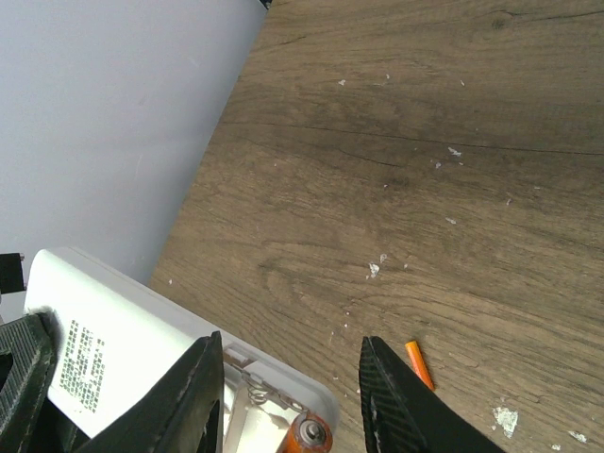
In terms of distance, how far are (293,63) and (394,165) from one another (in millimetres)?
247

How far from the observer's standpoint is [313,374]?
1.225 feet

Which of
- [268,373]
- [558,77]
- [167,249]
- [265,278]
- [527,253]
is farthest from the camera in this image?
[167,249]

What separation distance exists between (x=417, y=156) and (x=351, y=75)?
0.155 meters

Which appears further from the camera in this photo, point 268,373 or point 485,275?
point 485,275

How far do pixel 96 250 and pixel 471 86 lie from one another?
0.556 m

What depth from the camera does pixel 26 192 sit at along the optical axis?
478mm

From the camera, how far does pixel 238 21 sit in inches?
25.42

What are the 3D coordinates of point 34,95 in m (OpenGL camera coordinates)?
(-0.334, 0.164, -0.457)

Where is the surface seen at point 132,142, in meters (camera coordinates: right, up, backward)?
(-0.258, 0.130, -0.564)

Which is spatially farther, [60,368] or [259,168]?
[259,168]

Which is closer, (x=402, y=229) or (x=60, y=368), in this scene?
(x=60, y=368)

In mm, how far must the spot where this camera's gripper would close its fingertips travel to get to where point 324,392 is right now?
12

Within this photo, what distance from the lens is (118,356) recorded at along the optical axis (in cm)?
11.3

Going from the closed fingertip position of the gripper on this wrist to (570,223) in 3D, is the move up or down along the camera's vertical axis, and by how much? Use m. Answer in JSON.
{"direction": "up", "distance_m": 0.037}

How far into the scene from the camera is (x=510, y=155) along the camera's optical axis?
1.081ft

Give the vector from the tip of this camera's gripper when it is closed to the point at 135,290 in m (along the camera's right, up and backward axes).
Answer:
(-0.058, 0.013, -0.030)

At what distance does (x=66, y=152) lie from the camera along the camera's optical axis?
1.640 feet

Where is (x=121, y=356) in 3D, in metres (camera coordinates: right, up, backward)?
(-0.055, -0.040, -0.113)

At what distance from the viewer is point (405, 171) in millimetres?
383

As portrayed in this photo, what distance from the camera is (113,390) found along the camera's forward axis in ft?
0.373

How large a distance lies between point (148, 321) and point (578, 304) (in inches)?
11.88

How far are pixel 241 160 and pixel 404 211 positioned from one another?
0.858ft

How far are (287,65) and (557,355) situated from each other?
47.5 cm

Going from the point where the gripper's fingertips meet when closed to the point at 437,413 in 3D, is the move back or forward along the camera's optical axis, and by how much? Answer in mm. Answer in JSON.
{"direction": "back", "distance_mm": 37}

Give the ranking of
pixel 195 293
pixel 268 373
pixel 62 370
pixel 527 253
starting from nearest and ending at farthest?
pixel 268 373, pixel 62 370, pixel 527 253, pixel 195 293

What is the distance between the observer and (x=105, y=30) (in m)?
0.497
